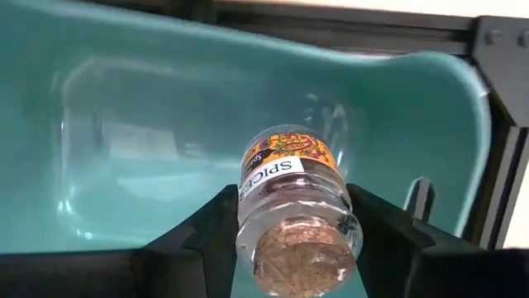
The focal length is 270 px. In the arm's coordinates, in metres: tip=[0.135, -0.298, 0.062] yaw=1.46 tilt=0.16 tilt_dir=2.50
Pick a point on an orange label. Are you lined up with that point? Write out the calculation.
Orange label: at (302, 147)
Going straight down, the gripper lands at: (294, 195)
Offset right in the image ≈ 0.001 m
Offset up in the image ≈ 0.022 m
Image right, in the arm's axes = (cos(yaw), sin(yaw)) = (cos(1.46), sin(1.46)) = (0.111, 0.994)
Image up, in the arm's axes = (-sin(yaw), cos(yaw)) = (-0.994, 0.111)
Move = offset right × image right + offset up × image up = 0.001 × (0.111, 0.994) + 0.022 × (-0.994, 0.111) = (-0.022, 0.003) m
Target = tip + move = (0.135, -0.298) + (-0.022, 0.003) = (0.113, -0.295) m
Distance to move = √((-0.022)² + 0.003²) = 0.022 m
Lined up (within 0.02 m)? 0.022 ≥ 0.02, so no
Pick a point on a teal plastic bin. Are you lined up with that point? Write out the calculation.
Teal plastic bin: at (148, 124)
Going straight down, the gripper lands at: (294, 195)
Offset right in the image ≈ -0.078 m
Offset up in the image ≈ 0.022 m
Image right, in the arm's axes = (cos(yaw), sin(yaw)) = (cos(1.46), sin(1.46)) = (0.111, 0.994)
Image up, in the arm's axes = (-sin(yaw), cos(yaw)) = (-0.994, 0.111)
Move = offset right × image right + offset up × image up = -0.078 × (0.111, 0.994) + 0.022 × (-0.994, 0.111) = (-0.031, -0.075) m
Target = tip + move = (0.135, -0.298) + (-0.031, -0.075) = (0.104, -0.373) m
Distance to move = √((-0.031)² + (-0.075)²) = 0.081 m
Lined up (within 0.02 m)? 0.081 ≥ 0.02, so no
